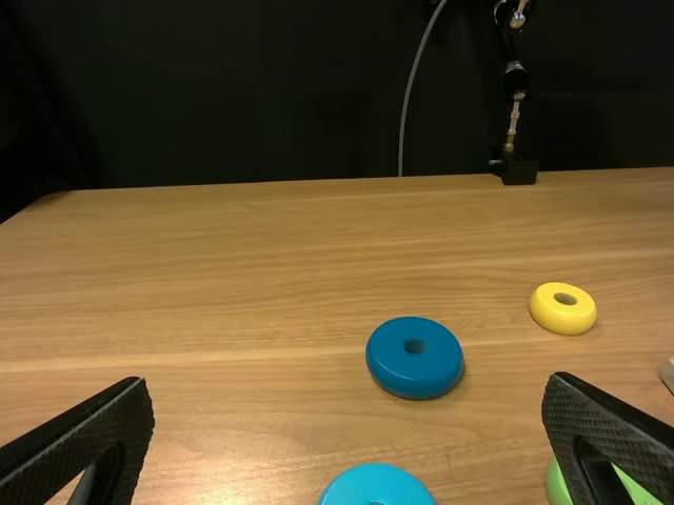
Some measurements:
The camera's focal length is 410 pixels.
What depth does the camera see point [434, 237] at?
Maybe 17.8 inches.
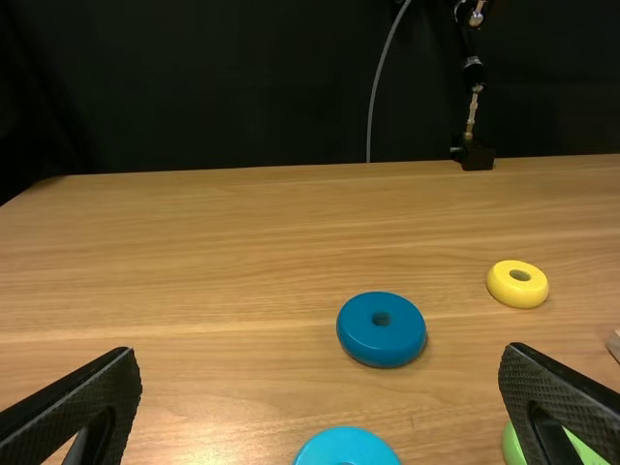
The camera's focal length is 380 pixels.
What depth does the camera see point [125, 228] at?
Maybe 17.8 inches.
